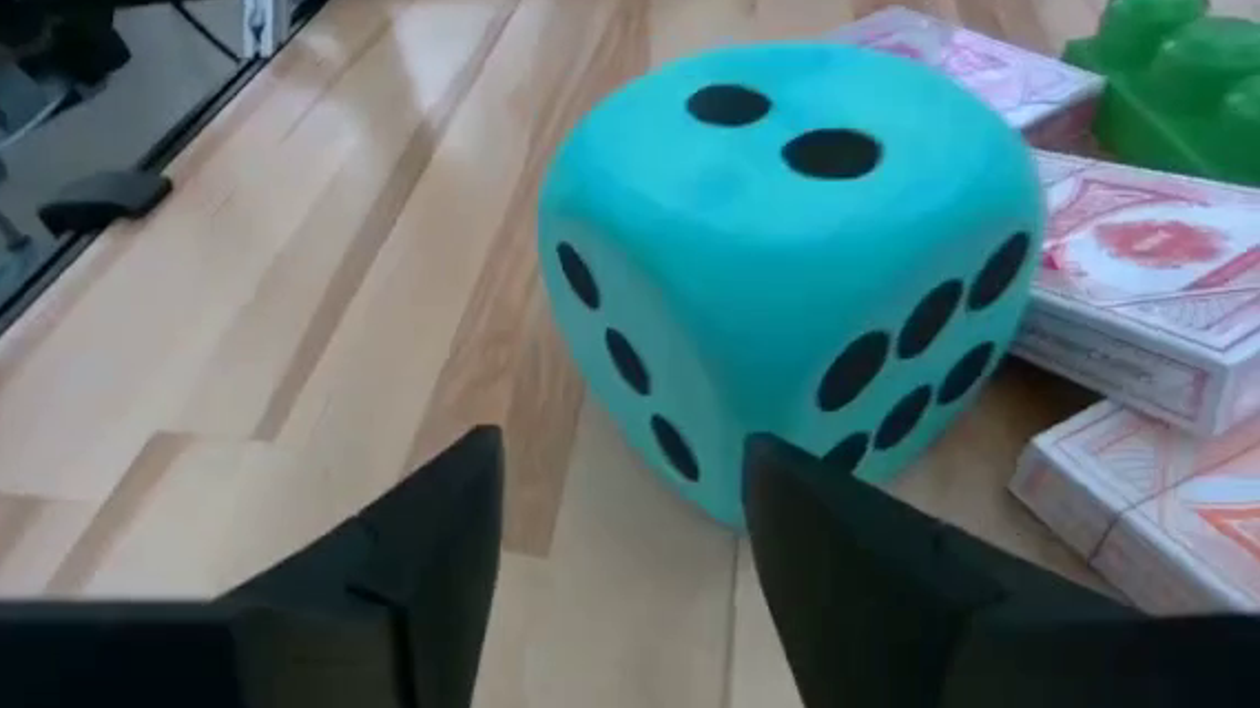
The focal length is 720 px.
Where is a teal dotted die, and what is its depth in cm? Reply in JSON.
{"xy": [789, 220], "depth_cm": 12.0}
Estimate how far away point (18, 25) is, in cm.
118.5
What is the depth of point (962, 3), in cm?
32.7
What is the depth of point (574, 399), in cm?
20.4
